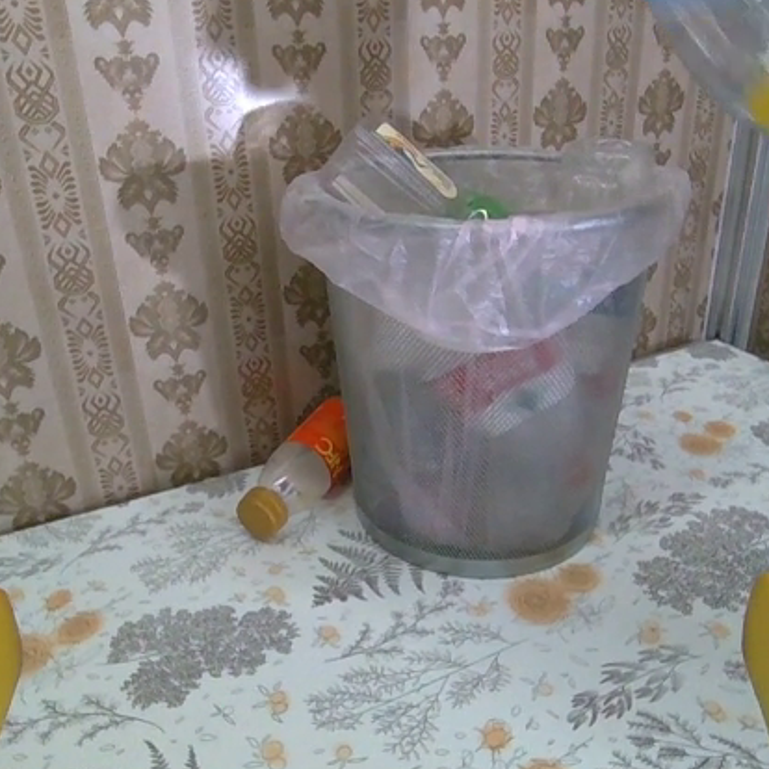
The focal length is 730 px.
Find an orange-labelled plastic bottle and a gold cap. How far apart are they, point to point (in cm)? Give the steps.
Orange-labelled plastic bottle: at (311, 461), depth ≈ 62.0 cm
Gold cap: at (262, 509), depth ≈ 58.4 cm
Difference in the image plane ≈ 5.0 cm
Depth difference = 62.0 - 58.4 = 3.6 cm
Distance = sqrt(difference in the image plane^2 + depth difference^2) = sqrt(5.0^2 + 3.6^2) = 6.2 cm
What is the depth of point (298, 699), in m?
0.458
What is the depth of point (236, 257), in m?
0.643
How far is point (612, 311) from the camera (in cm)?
47.6
